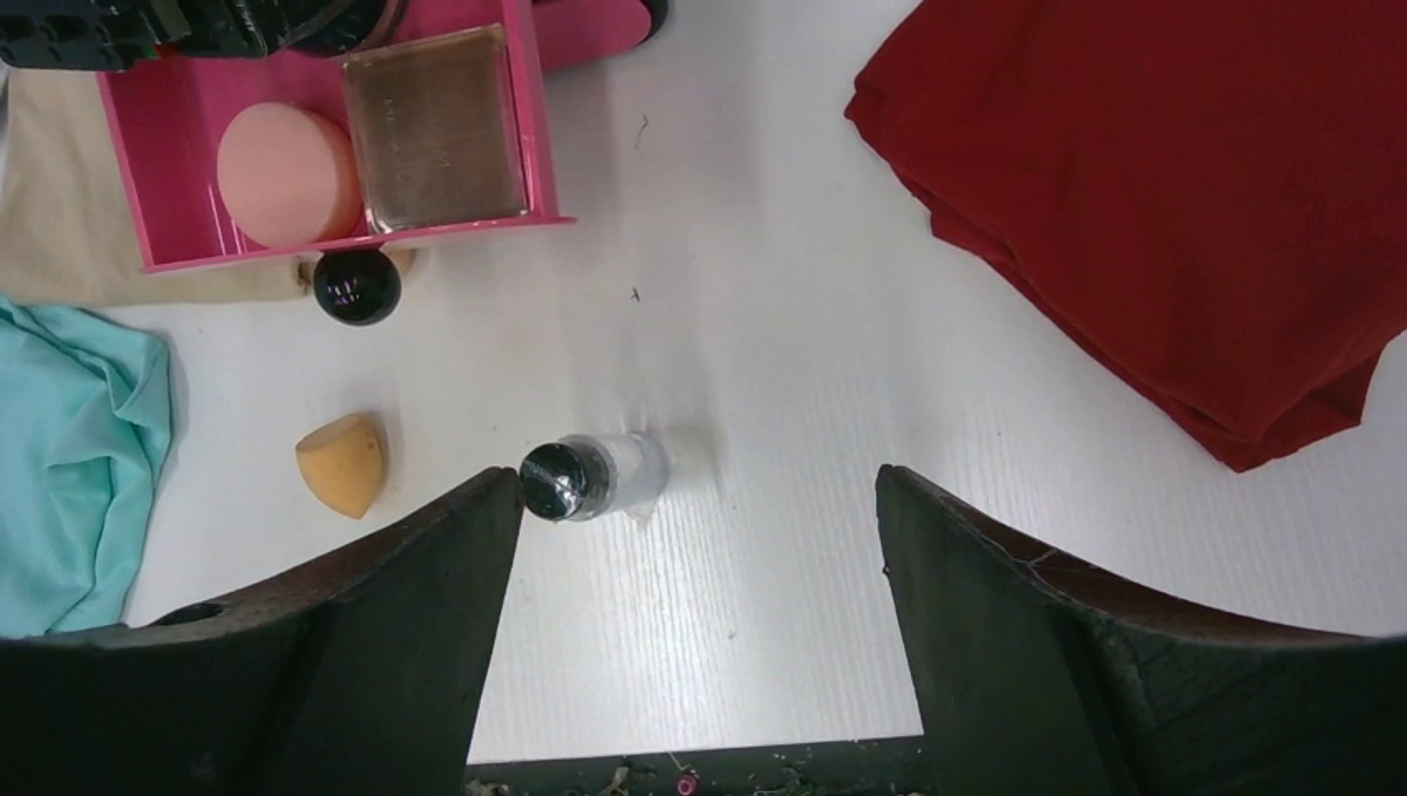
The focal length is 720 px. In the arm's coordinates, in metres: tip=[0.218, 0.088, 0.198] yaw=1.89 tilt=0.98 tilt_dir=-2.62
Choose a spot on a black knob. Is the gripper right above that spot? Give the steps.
Black knob: at (354, 274)
Spot straight below the gripper: (811, 461)
Gap right in the image ≈ -0.149 m
Gap up in the image ≈ 0.069 m
Image right, in the arm's axes = (cos(yaw), sin(yaw)) = (cos(1.89), sin(1.89)) = (-0.314, 0.949)
Image up, in the arm's axes = (-sin(yaw), cos(yaw)) = (-0.949, -0.314)
Move = gap right · image right + gap up · image up = -0.149 · (-0.314, 0.949) + 0.069 · (-0.949, -0.314) = (-0.019, -0.163) m
Target = tip + move = (0.218, 0.088) + (-0.019, -0.163) = (0.199, -0.075) m
Distance to move = √((-0.019)² + (-0.163)²) = 0.164 m
Lined up (within 0.02 m)? 0.164 ≥ 0.02, so no
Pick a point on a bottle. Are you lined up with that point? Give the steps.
Bottle: at (598, 473)
Spot straight below the gripper: (811, 461)
Gap right in the image ≈ -0.071 m
Gap up in the image ≈ -0.003 m
Image right, in the arm's axes = (cos(yaw), sin(yaw)) = (cos(1.89), sin(1.89)) = (-0.314, 0.949)
Image up, in the arm's axes = (-sin(yaw), cos(yaw)) = (-0.949, -0.314)
Move = gap right · image right + gap up · image up = -0.071 · (-0.314, 0.949) + (-0.003) · (-0.949, -0.314) = (0.025, -0.066) m
Target = tip + move = (0.218, 0.088) + (0.025, -0.066) = (0.243, 0.022) m
Distance to move = √(0.025² + (-0.066)²) = 0.071 m
Lined up (within 0.02 m)? 0.071 ≥ 0.02, so no
